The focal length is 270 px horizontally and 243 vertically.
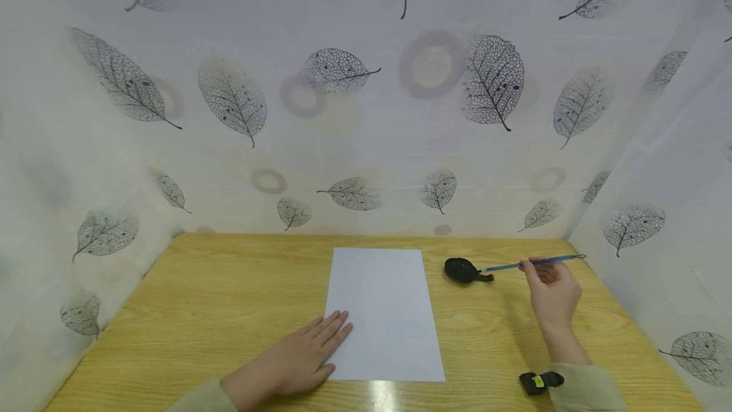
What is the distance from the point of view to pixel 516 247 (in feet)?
2.216

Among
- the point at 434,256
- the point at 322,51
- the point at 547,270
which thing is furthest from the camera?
the point at 434,256

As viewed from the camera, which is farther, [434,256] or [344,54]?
[434,256]

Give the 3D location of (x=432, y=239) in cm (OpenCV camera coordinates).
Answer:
(16.6, 9.4, 68.0)

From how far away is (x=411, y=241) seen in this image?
2.213ft

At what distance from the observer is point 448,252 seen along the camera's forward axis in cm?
64.9

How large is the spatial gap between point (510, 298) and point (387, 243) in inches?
11.52

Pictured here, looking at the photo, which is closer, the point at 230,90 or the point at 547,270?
the point at 230,90

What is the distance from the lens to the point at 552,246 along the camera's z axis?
2.192 feet

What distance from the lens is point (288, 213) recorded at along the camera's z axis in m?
0.630

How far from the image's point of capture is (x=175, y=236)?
0.654 metres

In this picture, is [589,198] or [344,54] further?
[589,198]

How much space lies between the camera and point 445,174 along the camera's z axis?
0.556 m

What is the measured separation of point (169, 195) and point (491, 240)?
0.760 metres

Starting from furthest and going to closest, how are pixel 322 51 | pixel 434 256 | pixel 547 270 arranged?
pixel 434 256 → pixel 547 270 → pixel 322 51

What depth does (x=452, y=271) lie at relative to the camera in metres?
0.592

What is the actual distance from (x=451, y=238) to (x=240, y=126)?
54.4cm

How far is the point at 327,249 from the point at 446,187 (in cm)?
31.5

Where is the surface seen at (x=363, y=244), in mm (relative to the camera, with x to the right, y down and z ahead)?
(-9, 106, 670)

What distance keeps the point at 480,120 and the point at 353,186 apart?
0.910 ft

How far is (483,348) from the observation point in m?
0.480

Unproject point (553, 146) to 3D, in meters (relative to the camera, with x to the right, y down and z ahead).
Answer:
(0.354, -0.125, 0.514)

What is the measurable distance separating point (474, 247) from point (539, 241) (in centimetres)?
17.3
